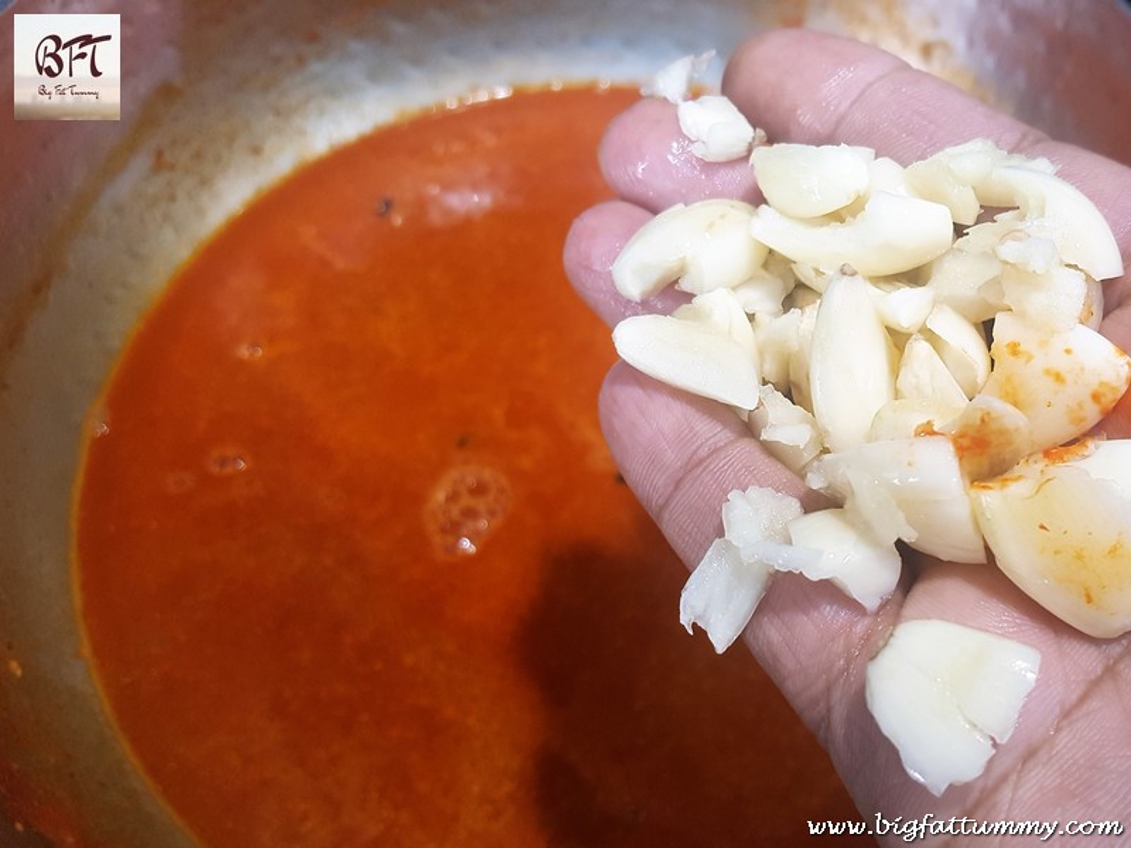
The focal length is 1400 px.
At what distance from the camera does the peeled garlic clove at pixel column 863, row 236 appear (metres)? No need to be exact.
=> 0.18 metres.
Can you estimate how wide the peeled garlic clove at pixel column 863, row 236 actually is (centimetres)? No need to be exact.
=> 1 centimetre.
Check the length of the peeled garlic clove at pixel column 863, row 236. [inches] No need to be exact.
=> 1 inch.
